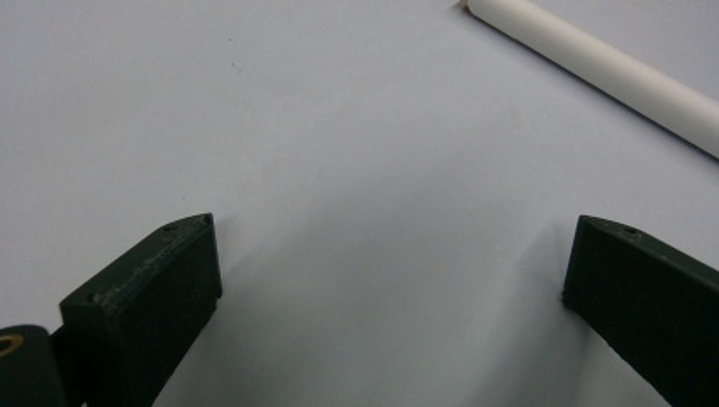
(1) Distance from camera to pixel (x=172, y=34) minus distance to pixel (x=312, y=362): what is it? Roughly is fine.
Solution: The extra depth of pixel (x=172, y=34) over pixel (x=312, y=362) is 54 millimeters.
(2) Judging from the image, how far is pixel (x=53, y=131) from pixel (x=112, y=243)? Roughly is fine.
Solution: From pixel (x=53, y=131) to pixel (x=112, y=243) it is 53 millimeters.
(3) Check: pixel (x=541, y=31) nearer than 60 millimeters to camera?
Solution: no
(4) Along the viewing direction, how far away is pixel (x=323, y=353)? Roughly is fine.
Solution: The estimated depth of pixel (x=323, y=353) from the camera is 96 millimeters.
